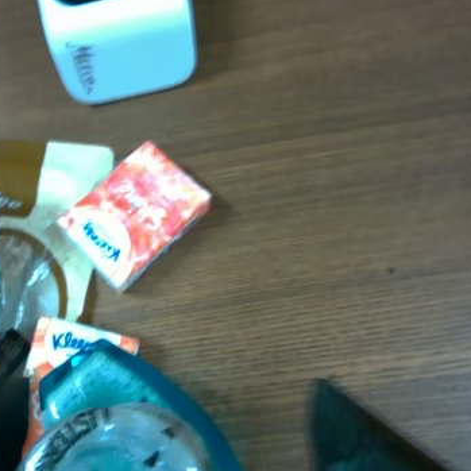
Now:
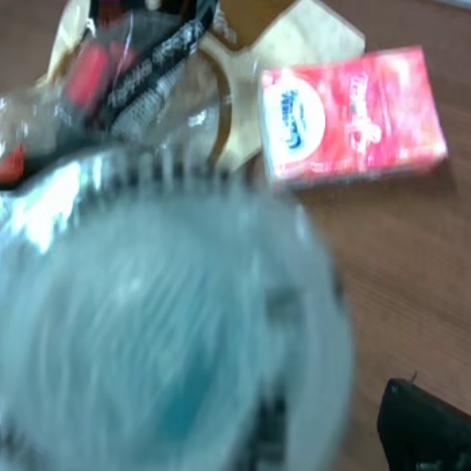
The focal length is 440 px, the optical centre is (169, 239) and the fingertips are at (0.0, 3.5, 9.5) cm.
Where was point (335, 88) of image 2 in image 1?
[113, 199]
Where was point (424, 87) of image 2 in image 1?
[166, 162]
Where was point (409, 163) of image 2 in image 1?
[193, 215]
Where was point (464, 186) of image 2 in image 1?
[236, 202]
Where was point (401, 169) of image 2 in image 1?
[191, 220]
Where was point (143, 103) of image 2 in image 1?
out of view
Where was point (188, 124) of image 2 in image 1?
[28, 286]
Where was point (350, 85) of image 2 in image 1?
[121, 193]
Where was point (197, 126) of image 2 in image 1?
[36, 282]
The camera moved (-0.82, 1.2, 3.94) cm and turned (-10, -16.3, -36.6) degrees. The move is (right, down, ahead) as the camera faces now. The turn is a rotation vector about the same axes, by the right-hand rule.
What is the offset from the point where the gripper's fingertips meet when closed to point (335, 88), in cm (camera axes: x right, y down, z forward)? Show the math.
Match in image 1: (113, 199)
Lens distortion: small
Corrected for the turn = (113, 199) rotated by (10, 16.3, 36.6) degrees = (293, 136)
Parallax in y = 136 - 88 = 48 px
Pixels from centre = 136 - 239 = -103 px
Depth = (focal length * move down - pixels from centre * move ahead) / parallax = (440 * 1.2 - (-103) * 3.94) / 48 = (528 - (-405.82)) / 48 = 933.82 / 48 = 19.5 cm
Right of the camera = (x - centre x) * depth / focal length = (335 - 169) * 19.5 / 440 = 7.4 cm
Down from the camera = (y - centre y) * depth / focal length = (88 - 239) * 19.5 / 440 = -6.7 cm
From the fingertips = (right, down, depth) - fingertips = (7.4, -6.7, 19.5) - (0.0, 3.5, 9.5) = (7.4, -10.2, 10.0) cm
Is that point where the fingertips would close? no
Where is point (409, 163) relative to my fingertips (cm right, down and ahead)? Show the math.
Match in image 1: (193, 215)
Lens distortion: small
Corrected for the turn = (193, 215) rotated by (10, 16.3, 36.6) degrees = (353, 200)
Parallax in x = 353 - 409 = -56 px
Pixels from centre = 353 - 169 = 184 px
Depth = (focal length * move right - pixels from centre * move ahead) / parallax = (440 * (-0.82) - 184 * 3.94) / (-56) = (-360.8 - 724.96) / (-56) = -1085.76 / (-56) = 19.4 cm
Right of the camera = (x - centre x) * depth / focal length = (409 - 169) * 19.4 / 440 = 10.6 cm
Down from the camera = (y - centre y) * depth / focal length = (163 - 239) * 19.4 / 440 = -3.4 cm
From the fingertips = (right, down, depth) - fingertips = (10.6, -3.4, 19.4) - (0.0, 3.5, 9.5) = (10.6, -6.9, 9.9) cm
Is that point where the fingertips would close? no
